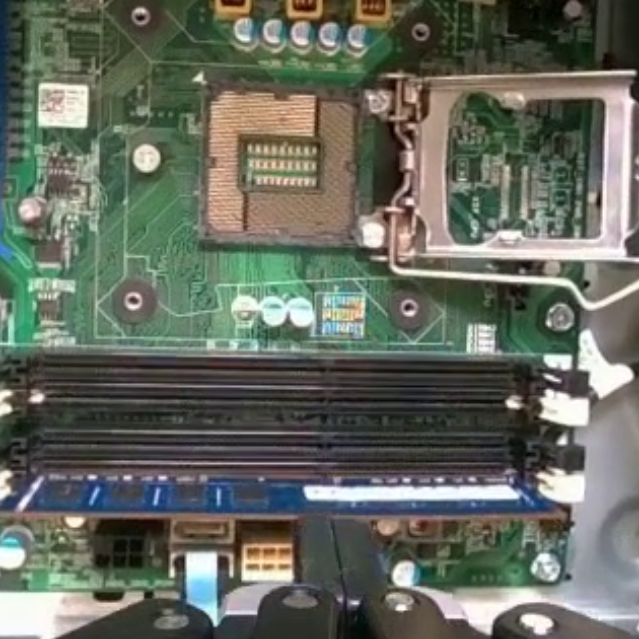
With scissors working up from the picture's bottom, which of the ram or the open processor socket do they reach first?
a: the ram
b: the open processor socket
a
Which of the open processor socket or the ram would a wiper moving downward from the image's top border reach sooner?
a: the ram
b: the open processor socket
b
